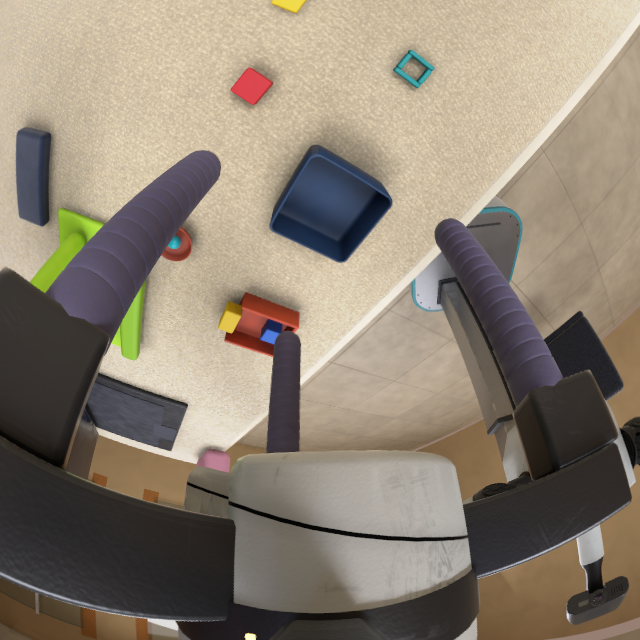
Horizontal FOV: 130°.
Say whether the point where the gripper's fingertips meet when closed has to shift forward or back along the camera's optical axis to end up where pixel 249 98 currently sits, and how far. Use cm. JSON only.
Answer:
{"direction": "forward", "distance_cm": 8.1}

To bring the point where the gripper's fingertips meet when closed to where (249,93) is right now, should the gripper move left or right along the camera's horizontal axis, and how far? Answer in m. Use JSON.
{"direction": "left", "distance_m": 0.069}

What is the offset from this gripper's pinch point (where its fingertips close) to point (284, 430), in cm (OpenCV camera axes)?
(-1.5, 8.9, -0.7)

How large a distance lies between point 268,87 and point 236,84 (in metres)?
0.03

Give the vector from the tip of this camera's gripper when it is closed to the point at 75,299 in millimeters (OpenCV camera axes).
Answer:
(-38, 31, -103)

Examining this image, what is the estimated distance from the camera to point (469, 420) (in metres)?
3.14

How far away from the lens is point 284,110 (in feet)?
0.80

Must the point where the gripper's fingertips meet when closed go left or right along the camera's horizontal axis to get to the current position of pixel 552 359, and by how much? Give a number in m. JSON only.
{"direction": "right", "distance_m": 0.069}

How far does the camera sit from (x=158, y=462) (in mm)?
2584

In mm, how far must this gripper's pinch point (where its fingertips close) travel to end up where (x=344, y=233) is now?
244

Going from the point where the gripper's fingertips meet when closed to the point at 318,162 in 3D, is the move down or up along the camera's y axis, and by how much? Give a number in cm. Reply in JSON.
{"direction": "up", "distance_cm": 14.8}

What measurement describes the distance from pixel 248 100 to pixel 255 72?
0.105 ft

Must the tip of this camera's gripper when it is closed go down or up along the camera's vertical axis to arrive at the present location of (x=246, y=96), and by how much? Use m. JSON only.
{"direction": "up", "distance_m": 0.192}

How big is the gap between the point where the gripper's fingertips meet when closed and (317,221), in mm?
233

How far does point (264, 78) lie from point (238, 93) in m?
0.03

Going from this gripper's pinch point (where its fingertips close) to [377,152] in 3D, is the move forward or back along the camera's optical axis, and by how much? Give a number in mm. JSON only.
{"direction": "forward", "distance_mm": 147}

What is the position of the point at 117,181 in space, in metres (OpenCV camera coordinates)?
(-0.272, -0.186, 0.277)

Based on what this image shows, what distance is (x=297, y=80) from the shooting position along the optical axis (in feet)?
0.72

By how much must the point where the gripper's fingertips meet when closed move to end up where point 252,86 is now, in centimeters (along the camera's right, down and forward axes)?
(-6.6, -20.0, 7.1)

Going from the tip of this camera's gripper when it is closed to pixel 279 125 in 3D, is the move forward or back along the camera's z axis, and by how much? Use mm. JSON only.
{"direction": "forward", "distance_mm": 121}
